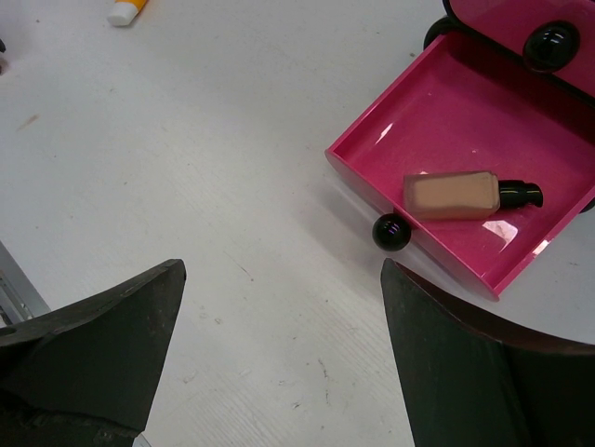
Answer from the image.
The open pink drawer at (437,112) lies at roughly 0.32 meters from the camera.
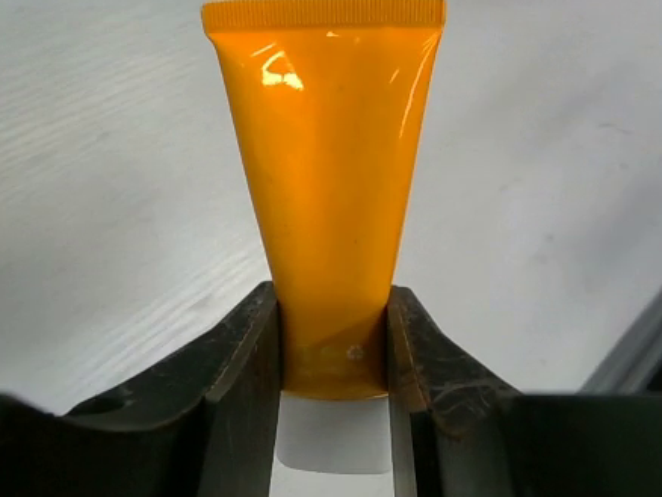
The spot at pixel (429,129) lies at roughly 0.34 meters from the camera.
